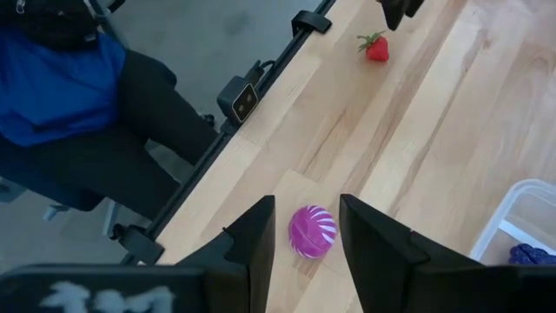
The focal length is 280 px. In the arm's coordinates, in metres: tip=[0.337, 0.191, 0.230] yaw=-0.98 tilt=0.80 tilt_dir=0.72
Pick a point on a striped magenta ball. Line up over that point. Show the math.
Striped magenta ball: at (312, 232)
Where the gripper would land: (313, 256)
Offset right in the image ≈ -0.001 m
Offset up in the image ≈ 0.022 m
Image right, in the arm's axes = (cos(yaw), sin(yaw)) = (cos(-0.98), sin(-0.98)) = (0.557, -0.830)
Image up, in the arm's axes = (-sin(yaw), cos(yaw)) = (0.830, 0.557)
Move = offset right × image right + offset up × image up = -0.001 × (0.557, -0.830) + 0.022 × (0.830, 0.557) = (0.018, 0.013) m
New position = tip + move = (0.337, 0.191) + (0.018, 0.013) = (0.355, 0.204) m
Length of the move = √(0.018² + 0.013²) = 0.022 m
Lined up before moving (within 0.02 m)? 0.022 ≥ 0.02, so no
